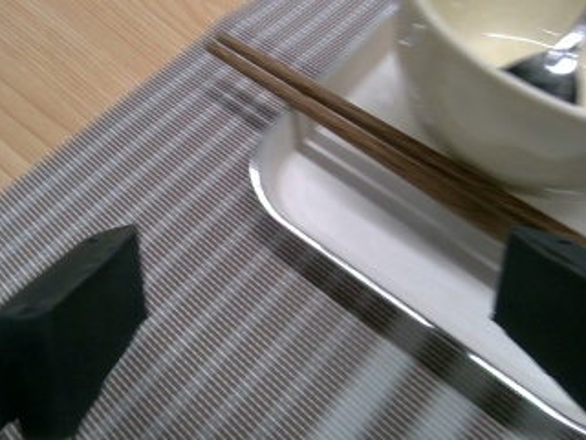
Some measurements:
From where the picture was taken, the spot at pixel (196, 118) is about 17.6 cm away.
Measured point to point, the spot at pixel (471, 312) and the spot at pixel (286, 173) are 8.4 cm apart.
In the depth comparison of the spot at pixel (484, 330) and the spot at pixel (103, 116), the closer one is the spot at pixel (484, 330).
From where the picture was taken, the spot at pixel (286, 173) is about 15.9 cm away.
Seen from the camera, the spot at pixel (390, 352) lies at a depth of 13.2 cm.
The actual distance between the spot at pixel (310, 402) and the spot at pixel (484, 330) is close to 6.2 cm.
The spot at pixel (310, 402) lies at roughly 12.6 cm from the camera.
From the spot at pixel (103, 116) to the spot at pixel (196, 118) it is 4.3 cm.
